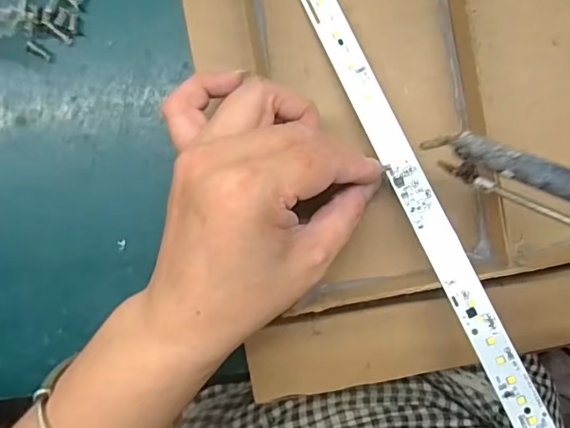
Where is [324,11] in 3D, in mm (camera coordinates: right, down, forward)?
(24, -111, 270)

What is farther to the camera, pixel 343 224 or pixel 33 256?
pixel 33 256

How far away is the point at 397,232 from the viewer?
271 mm

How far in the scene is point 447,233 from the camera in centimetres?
23.8

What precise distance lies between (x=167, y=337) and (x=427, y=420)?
0.635 ft

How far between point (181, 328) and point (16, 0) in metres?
0.200

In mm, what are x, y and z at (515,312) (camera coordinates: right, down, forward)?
(132, 56, 259)

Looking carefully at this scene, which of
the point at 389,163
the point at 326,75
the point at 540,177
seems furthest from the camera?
the point at 326,75

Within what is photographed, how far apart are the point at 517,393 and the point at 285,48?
0.218m

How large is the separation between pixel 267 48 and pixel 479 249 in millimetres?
164

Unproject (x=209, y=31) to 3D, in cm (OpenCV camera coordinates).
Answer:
(-3.8, -10.1, 28.5)

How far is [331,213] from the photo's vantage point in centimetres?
23.2

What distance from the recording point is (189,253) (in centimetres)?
20.6

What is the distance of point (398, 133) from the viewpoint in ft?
0.829

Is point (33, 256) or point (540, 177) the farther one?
point (33, 256)

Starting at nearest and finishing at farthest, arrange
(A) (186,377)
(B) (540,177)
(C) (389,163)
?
(B) (540,177), (A) (186,377), (C) (389,163)

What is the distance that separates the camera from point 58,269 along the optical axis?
29.9 centimetres

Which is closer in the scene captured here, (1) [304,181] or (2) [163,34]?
(1) [304,181]

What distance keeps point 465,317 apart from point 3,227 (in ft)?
0.826

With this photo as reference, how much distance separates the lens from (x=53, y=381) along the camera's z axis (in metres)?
0.250

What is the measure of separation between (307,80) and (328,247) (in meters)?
0.105

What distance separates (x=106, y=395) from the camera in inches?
8.93

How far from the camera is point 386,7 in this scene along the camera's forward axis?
0.271 m
